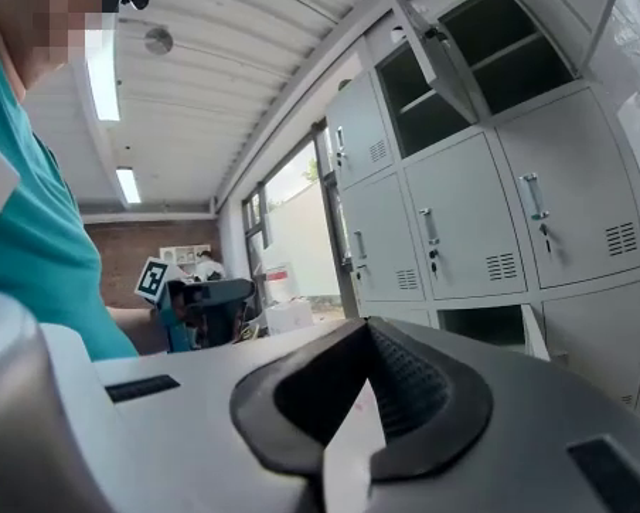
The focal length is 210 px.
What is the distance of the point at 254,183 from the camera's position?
3542 mm

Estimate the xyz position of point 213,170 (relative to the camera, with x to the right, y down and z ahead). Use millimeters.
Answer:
(-1883, -1380, 3403)

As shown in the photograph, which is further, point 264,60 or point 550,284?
point 264,60

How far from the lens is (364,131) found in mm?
697

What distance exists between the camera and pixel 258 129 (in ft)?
7.797

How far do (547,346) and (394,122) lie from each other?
0.807m

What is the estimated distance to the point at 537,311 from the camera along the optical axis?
35.2cm

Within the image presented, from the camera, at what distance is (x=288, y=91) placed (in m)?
1.745

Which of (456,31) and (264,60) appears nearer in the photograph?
(456,31)

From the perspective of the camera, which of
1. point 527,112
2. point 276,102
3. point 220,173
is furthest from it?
point 220,173

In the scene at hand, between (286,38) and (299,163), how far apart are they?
1433mm

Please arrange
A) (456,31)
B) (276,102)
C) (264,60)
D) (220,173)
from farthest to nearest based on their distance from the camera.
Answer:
(220,173) → (276,102) → (264,60) → (456,31)

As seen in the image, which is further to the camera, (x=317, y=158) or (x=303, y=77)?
(x=317, y=158)

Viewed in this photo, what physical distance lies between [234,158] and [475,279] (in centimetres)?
356.1

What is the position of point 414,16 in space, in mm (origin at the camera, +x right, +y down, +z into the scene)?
(187, -542, 265)

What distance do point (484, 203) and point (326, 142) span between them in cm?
195.0

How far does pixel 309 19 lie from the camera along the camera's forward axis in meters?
1.043

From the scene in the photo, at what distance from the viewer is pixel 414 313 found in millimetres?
653

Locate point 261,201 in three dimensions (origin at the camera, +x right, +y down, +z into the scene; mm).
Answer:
(-1003, -883, 3530)

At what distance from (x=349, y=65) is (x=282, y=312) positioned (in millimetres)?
2048

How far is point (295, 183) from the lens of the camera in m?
2.679

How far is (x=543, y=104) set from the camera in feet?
0.776

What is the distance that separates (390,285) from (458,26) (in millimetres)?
955
